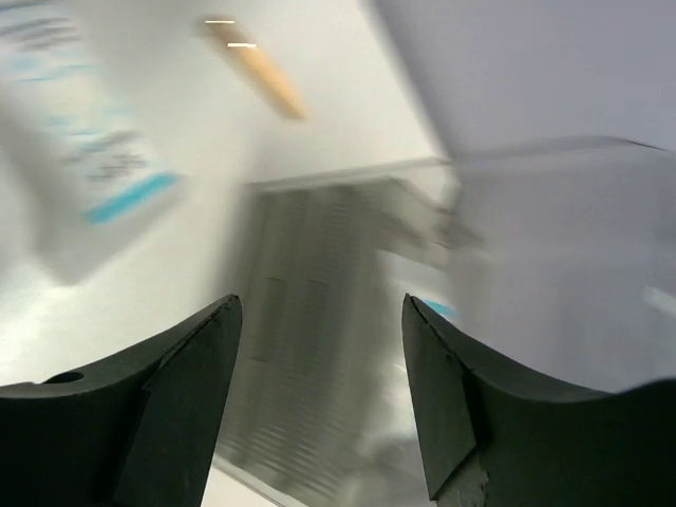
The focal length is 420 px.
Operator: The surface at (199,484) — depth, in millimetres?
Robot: Its depth is about 108 mm.
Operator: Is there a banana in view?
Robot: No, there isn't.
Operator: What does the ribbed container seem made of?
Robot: Clear plastic
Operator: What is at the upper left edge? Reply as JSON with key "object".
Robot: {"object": "white item with blue markings"}
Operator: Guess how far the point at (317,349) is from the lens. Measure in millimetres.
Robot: Depth: 321 mm.
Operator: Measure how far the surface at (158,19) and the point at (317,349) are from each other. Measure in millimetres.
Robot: Straight line: 288 mm.
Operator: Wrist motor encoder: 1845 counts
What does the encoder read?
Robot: 1845 counts
